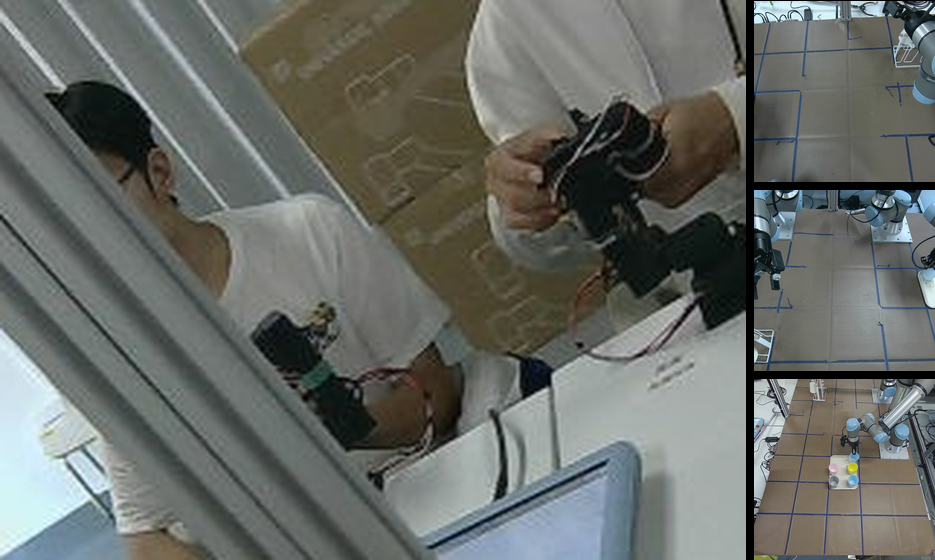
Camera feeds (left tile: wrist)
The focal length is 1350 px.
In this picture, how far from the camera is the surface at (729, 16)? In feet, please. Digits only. 5
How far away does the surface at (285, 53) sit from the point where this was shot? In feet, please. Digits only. 10
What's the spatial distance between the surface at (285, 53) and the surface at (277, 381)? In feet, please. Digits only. 8
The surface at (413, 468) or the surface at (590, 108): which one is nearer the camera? surface at (413, 468)
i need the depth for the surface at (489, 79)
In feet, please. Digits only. 5
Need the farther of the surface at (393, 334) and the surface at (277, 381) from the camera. surface at (393, 334)
